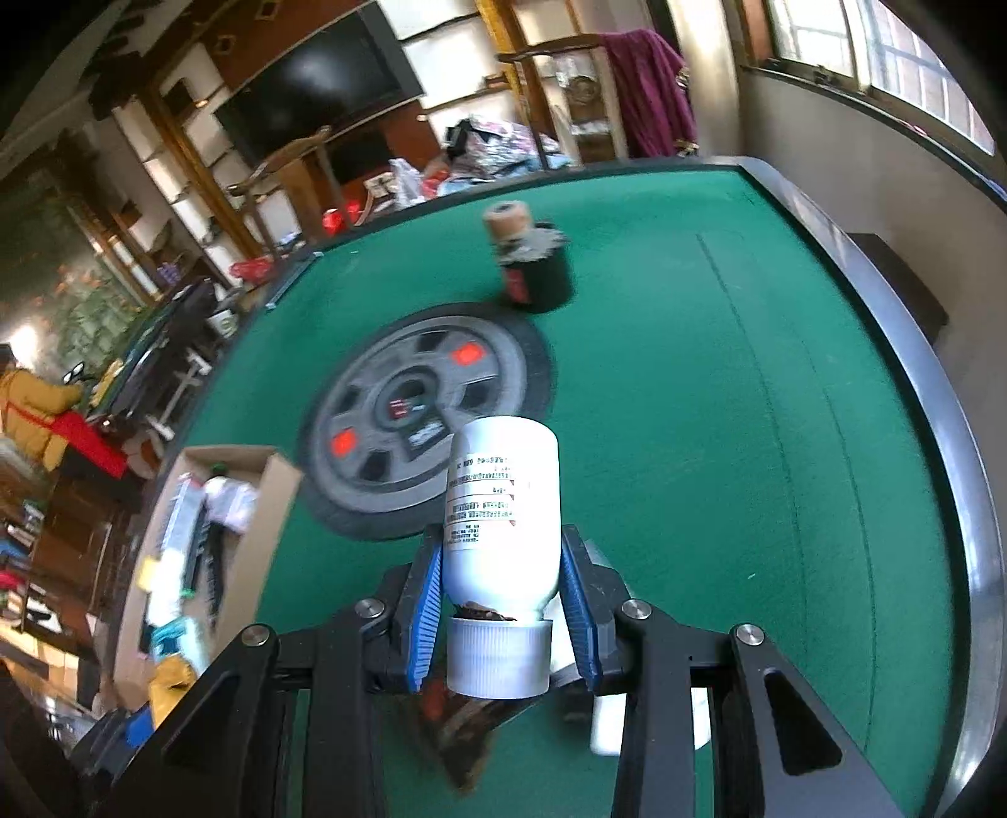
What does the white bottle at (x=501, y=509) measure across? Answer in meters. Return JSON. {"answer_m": 0.031}
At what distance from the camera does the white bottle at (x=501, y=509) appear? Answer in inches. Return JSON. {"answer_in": 3.9}
